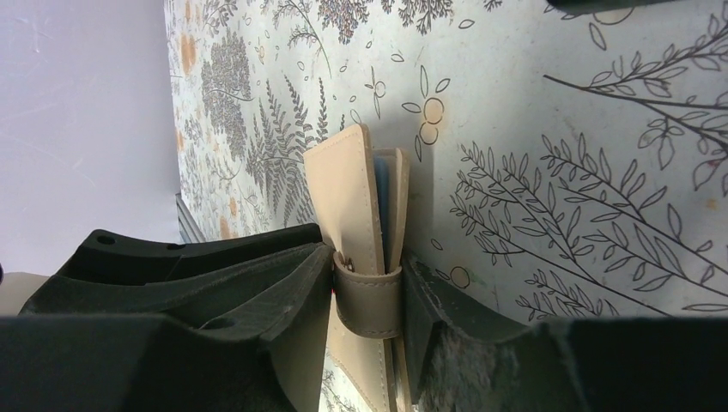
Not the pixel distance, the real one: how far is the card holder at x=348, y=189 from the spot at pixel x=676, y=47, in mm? 98 mm
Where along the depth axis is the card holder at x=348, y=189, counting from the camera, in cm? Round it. 14 cm
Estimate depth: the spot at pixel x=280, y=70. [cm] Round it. 23 cm
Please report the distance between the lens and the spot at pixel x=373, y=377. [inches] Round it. 6 in
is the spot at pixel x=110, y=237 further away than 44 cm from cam No
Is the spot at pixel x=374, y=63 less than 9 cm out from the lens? No
